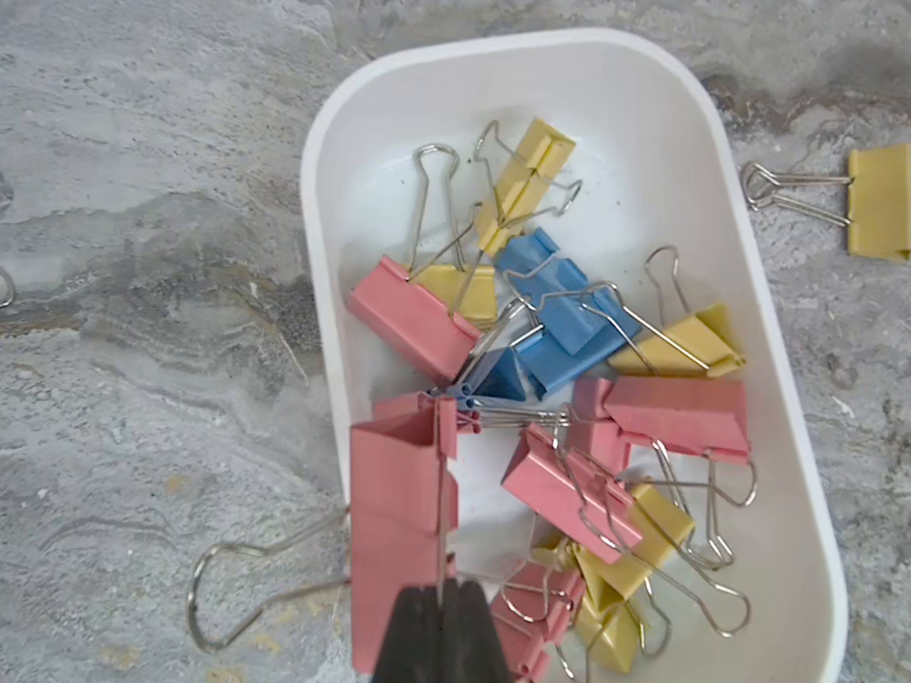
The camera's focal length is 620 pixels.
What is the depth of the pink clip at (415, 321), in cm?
23.3
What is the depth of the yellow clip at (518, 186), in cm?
23.5
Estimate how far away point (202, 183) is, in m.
0.272
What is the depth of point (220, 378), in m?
0.258
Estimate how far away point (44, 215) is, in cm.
26.3
